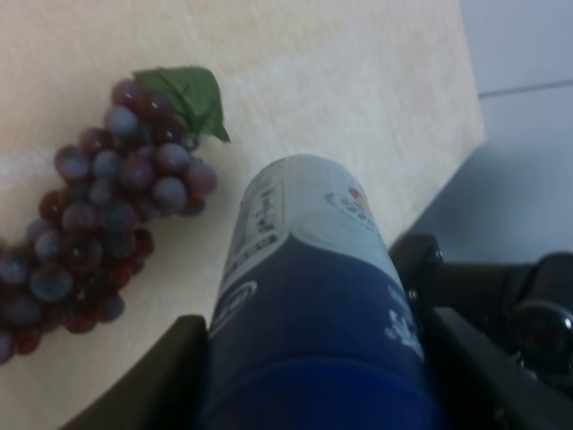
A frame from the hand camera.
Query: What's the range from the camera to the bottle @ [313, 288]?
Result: 10.4 centimeters.
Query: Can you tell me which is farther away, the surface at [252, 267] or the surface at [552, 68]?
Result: The surface at [552, 68].
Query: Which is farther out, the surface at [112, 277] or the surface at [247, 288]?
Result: The surface at [112, 277].
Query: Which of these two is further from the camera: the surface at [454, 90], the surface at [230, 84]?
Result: The surface at [454, 90].
